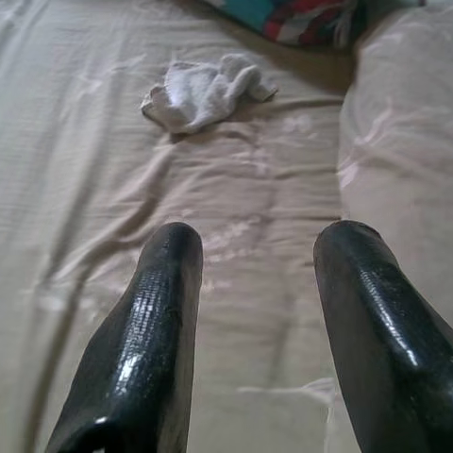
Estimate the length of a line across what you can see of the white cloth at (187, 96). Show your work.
True size ≈ 18.1 cm
Edge pixels: (146, 115), (256, 65)
Size in the image = √((256 − 146)² + (115 − 65)²) = 121 px
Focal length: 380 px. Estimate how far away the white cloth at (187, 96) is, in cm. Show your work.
Distance from the camera = focal length × true size ÷ size in the image = 380 × 18.1 ÷ 121 = 56.8 cm
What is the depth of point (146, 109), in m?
0.565
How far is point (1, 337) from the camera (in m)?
0.361
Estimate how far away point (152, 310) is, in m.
0.063
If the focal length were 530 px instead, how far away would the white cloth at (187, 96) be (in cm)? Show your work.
Distance from the camera = focal length × true size ÷ size in the image = 530 × 18.1 ÷ 121 = 79.3 cm
